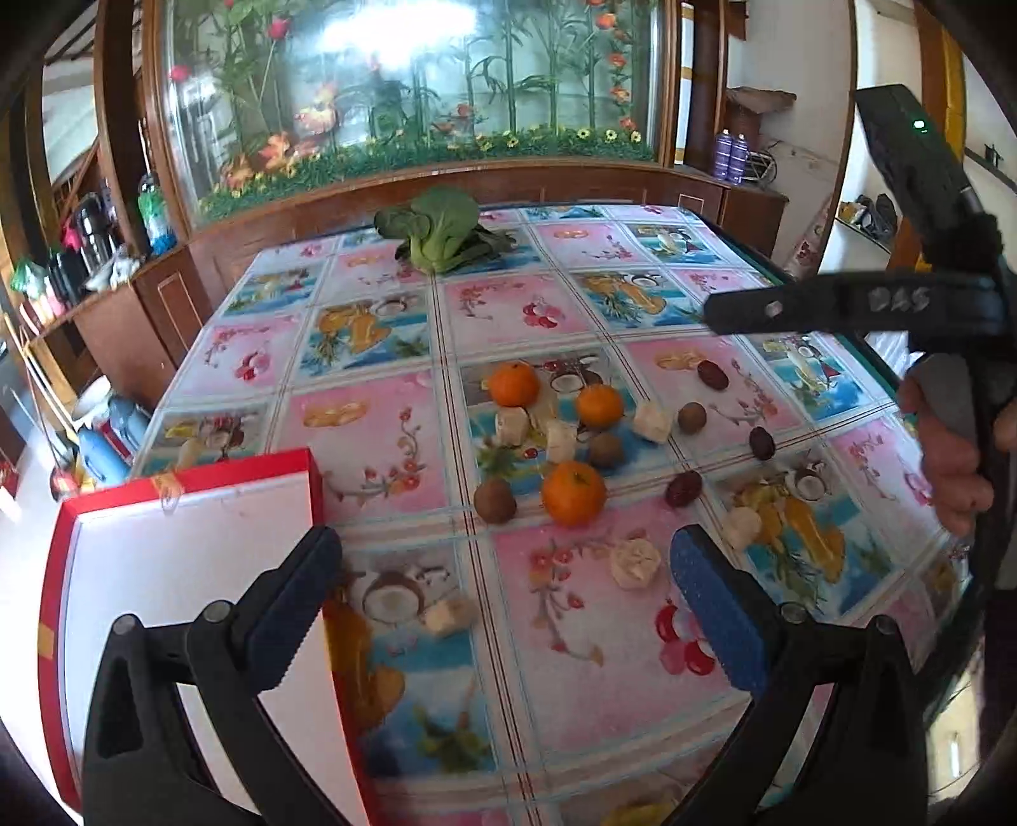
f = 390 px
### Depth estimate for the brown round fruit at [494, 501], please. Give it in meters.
0.207 m

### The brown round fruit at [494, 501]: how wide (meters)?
0.022 m

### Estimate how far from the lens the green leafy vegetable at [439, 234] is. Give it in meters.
0.399 m

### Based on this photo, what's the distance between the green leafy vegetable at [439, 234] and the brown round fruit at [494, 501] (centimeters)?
32.3 cm

